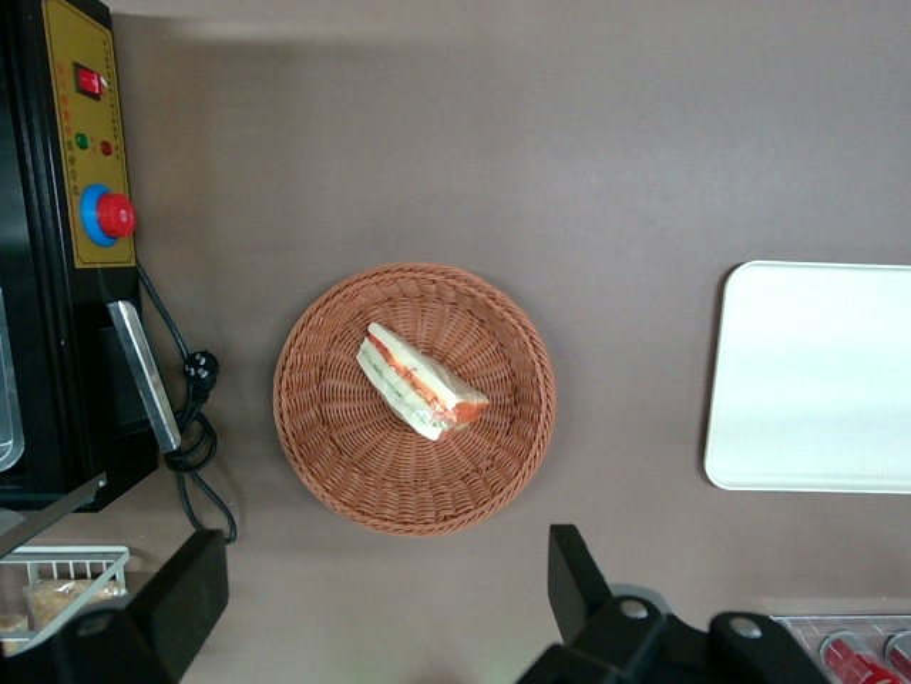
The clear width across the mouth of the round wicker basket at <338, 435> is 0.274 m.
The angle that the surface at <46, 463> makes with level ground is 7 deg.
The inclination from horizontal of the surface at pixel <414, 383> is 40 deg.
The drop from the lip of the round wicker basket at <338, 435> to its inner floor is 0.044 m.
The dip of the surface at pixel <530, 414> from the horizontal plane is 56 deg.
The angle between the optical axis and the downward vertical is 9 deg.
